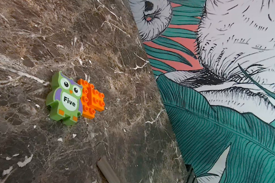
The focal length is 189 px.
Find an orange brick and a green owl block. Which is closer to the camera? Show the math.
Orange brick: at (93, 100), depth ≈ 33.3 cm
Green owl block: at (65, 100), depth ≈ 28.1 cm
Depths: 28.1 < 33.3
Closer to the camera: green owl block
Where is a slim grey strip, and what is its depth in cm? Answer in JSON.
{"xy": [108, 171], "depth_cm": 34.1}
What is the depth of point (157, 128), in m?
0.58
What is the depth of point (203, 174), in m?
0.74
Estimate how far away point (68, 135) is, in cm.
28.9
